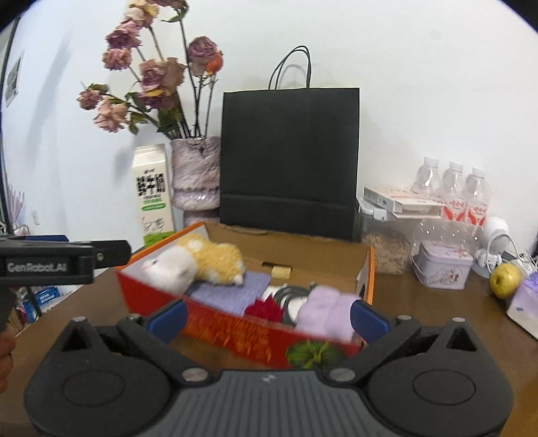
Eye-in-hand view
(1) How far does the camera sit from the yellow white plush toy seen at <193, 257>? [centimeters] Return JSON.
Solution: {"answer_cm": 30.8}
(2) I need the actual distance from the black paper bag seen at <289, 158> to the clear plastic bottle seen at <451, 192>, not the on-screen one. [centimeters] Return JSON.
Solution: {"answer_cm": 34.9}
